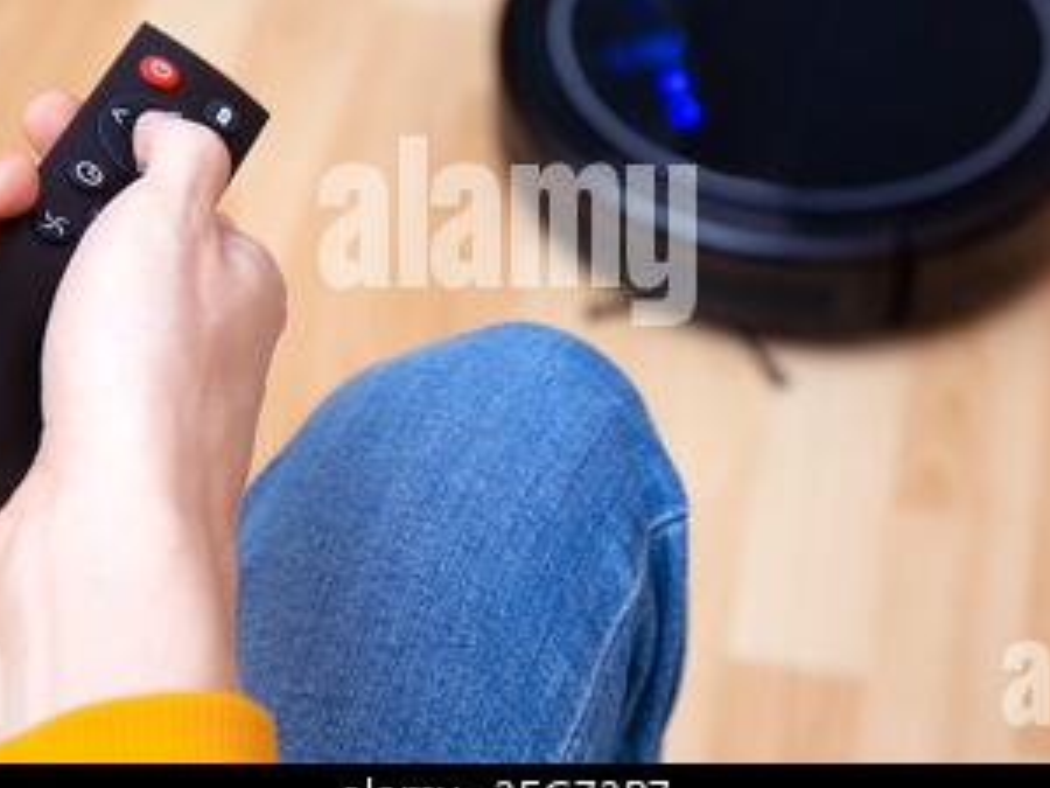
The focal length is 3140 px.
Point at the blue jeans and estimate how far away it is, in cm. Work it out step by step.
Position in the image: (467, 562)
Endpoints: (246, 681), (666, 457)
Apparent size = sqrt((666 - 246)^2 + (681 - 457)^2) = 476 px
Physical size: about 15.1 cm
Depth = focal length * physical size / apparent size = 3140 * 15.1 / 476 = 99.6 cm
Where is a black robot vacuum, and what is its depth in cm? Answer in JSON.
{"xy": [817, 85], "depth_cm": 151.5}
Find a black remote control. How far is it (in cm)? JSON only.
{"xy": [22, 271], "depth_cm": 89.8}
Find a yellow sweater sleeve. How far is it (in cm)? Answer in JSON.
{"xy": [148, 733], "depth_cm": 76.1}
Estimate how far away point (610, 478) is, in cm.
102.3
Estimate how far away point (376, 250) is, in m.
1.532
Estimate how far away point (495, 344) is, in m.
1.057
